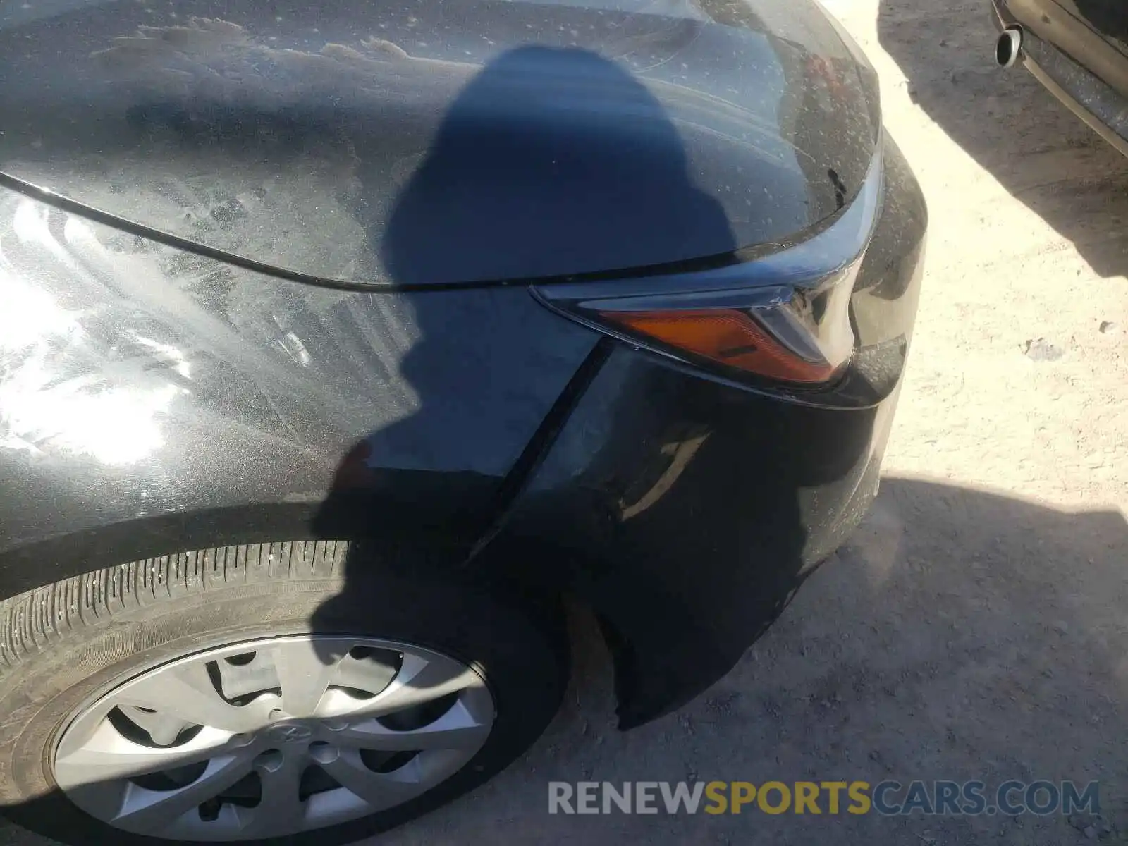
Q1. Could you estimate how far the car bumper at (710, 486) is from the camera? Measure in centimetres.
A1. roughly 117.9 cm

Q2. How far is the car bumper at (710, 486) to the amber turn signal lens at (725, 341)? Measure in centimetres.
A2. roughly 14.3 cm

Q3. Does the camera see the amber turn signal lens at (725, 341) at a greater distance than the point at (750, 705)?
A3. no

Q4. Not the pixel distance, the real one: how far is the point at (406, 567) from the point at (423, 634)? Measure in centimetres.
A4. roughly 8.8 cm

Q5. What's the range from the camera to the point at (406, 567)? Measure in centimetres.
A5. roughly 116.0 cm

